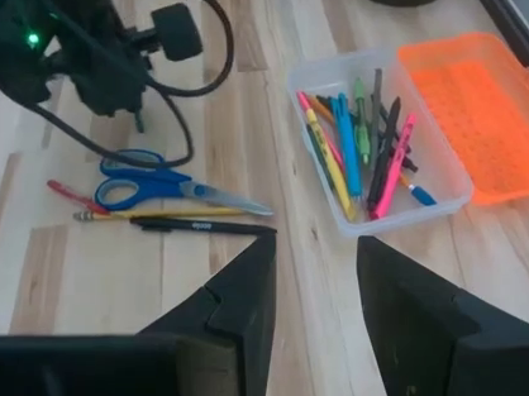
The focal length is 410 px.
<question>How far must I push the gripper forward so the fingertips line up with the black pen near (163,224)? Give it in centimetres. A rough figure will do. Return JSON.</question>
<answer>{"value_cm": 27}</answer>
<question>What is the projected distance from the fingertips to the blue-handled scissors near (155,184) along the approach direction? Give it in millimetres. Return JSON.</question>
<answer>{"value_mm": 300}</answer>
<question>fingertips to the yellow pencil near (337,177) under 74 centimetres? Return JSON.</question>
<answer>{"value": true}</answer>
